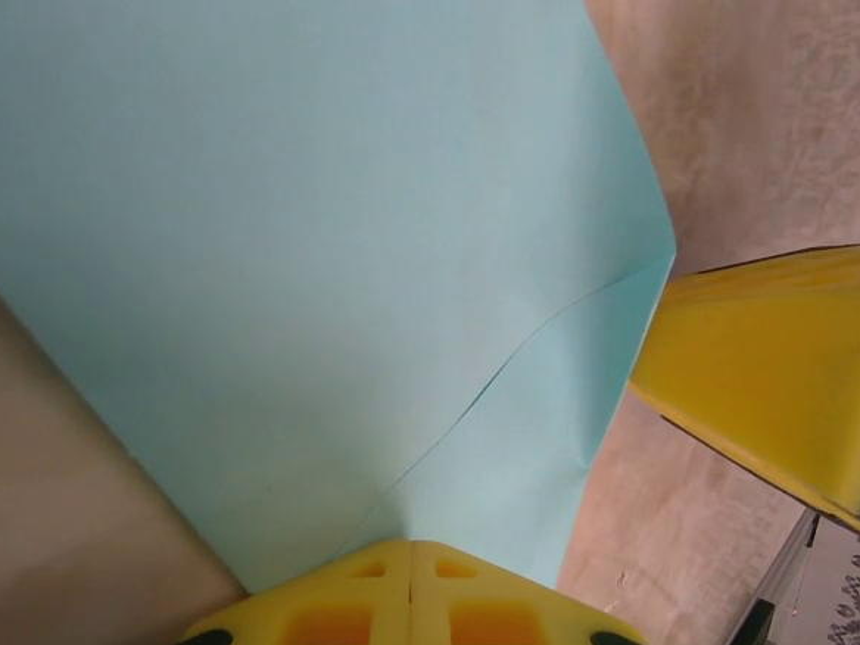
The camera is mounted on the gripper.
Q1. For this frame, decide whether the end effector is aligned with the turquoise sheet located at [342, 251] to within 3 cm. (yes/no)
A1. No.

